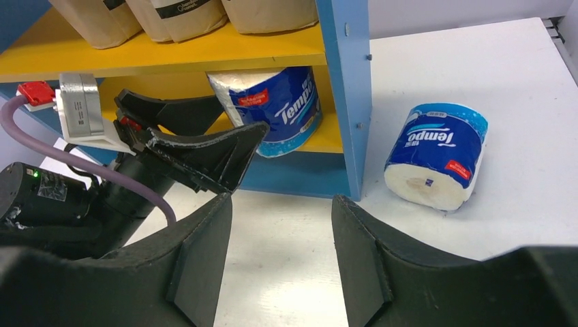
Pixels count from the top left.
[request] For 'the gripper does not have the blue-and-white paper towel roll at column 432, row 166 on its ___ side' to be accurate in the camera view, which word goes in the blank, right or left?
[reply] left
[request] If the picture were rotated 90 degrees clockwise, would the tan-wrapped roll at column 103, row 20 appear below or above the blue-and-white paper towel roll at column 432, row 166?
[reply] above
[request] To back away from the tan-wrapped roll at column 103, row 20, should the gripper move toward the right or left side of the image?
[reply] right
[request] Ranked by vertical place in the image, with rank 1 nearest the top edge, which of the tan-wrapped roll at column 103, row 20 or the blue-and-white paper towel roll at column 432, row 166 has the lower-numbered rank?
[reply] the tan-wrapped roll
